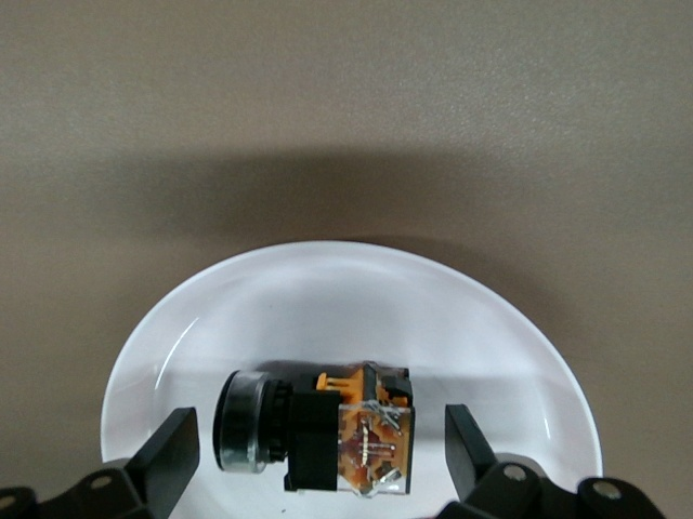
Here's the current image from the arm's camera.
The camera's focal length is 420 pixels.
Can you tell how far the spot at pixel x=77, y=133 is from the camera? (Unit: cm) 15.6
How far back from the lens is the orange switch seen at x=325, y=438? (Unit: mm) 145
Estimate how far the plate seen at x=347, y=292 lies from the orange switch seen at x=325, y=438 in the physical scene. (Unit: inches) 2.0
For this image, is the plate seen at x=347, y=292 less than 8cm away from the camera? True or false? False.
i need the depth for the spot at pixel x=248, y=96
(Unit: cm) 14.7
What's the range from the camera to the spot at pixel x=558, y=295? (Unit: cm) 15.4
